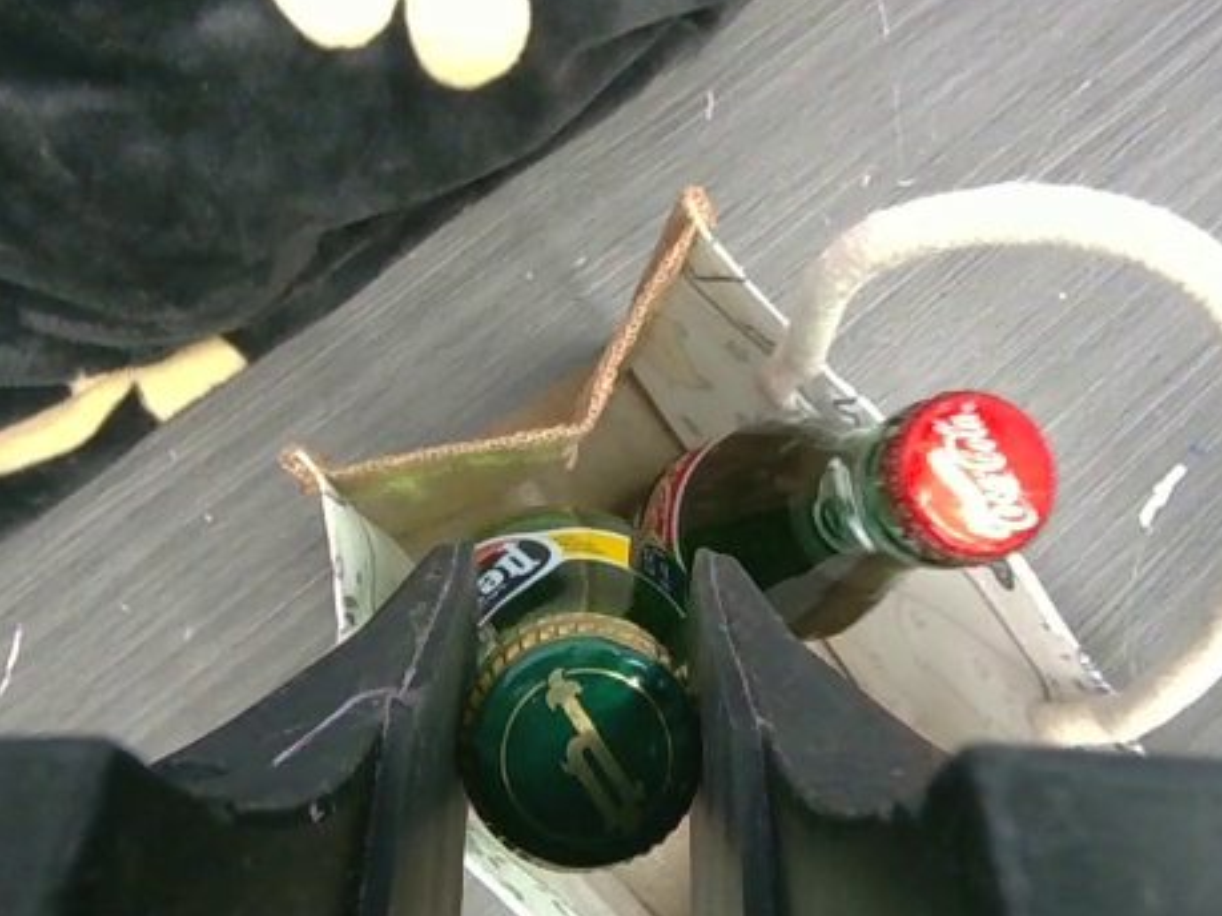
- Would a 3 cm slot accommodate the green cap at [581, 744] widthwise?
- Yes
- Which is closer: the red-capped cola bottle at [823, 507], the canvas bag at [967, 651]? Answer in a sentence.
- Out of the red-capped cola bottle at [823, 507] and the canvas bag at [967, 651], closest to the camera is the red-capped cola bottle.
